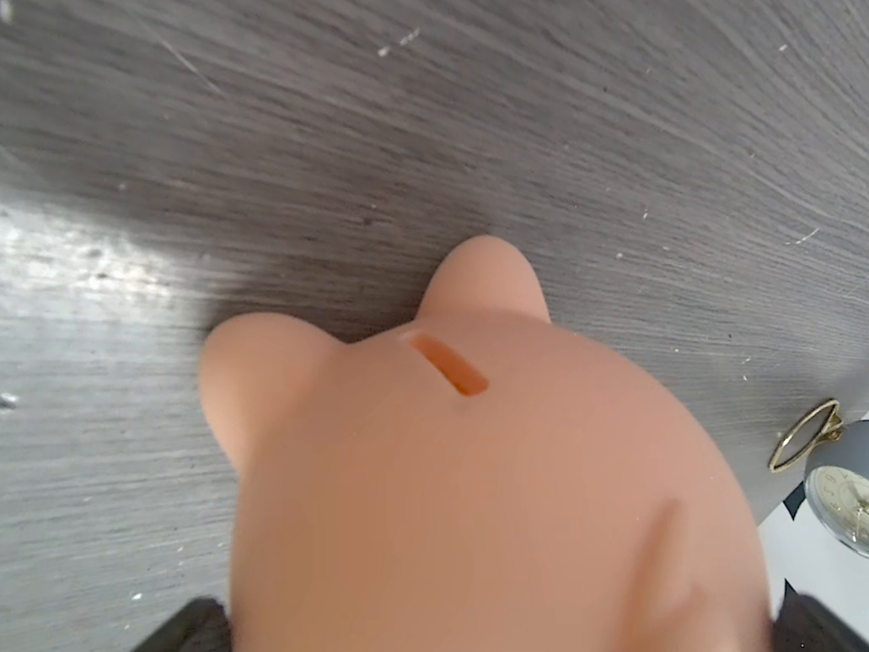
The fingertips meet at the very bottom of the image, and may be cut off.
Is it an upward or downward move in the gripper's image to point at the peach-pink piggy bank?
up
